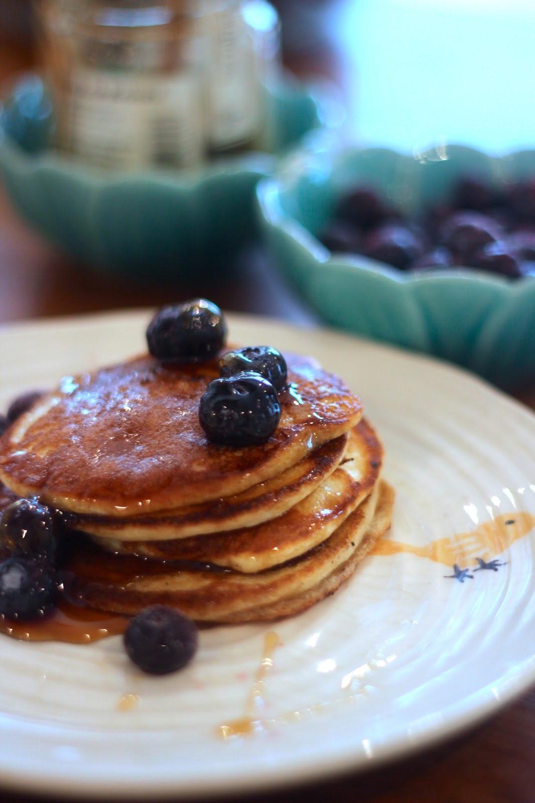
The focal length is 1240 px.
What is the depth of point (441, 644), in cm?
24.5
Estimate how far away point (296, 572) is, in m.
0.261
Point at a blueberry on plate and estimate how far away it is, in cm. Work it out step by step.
Position in the image: (239, 409)
Opposite edges: (198, 417), (279, 403)
Apparent size = sqrt((279 - 198)**2 + (417 - 403)**2) = 82 px
Real size ~ 1.7 cm
Depth = focal length * real size / apparent size = 1240 * 1.7 / 82 = 25.7 cm
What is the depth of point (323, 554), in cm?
26.5
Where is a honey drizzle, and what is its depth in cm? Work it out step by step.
Position in the image: (254, 695)
Opposite edges: (238, 735), (277, 635)
Apparent size = sqrt((277 - 238)**2 + (735 - 635)**2) = 107 px
Real size ~ 2.0 cm
Depth = focal length * real size / apparent size = 1240 * 2.0 / 107 = 23.2 cm
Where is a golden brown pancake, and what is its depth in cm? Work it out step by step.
Position in the image: (230, 584)
Opposite edges: (76, 599), (389, 524)
Apparent size = sqrt((389 - 76)**2 + (599 - 524)**2) = 322 px
Real size ~ 6.7 cm
Depth = focal length * real size / apparent size = 1240 * 6.7 / 322 = 25.8 cm
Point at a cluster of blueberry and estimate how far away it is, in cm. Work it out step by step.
Position in the image: (239, 371)
Opposite edges: (168, 307), (272, 433)
Apparent size = sqrt((272 - 168)**2 + (433 - 307)**2) = 163 px
Real size ~ 3.6 cm
Depth = focal length * real size / apparent size = 1240 * 3.6 / 163 = 27.4 cm
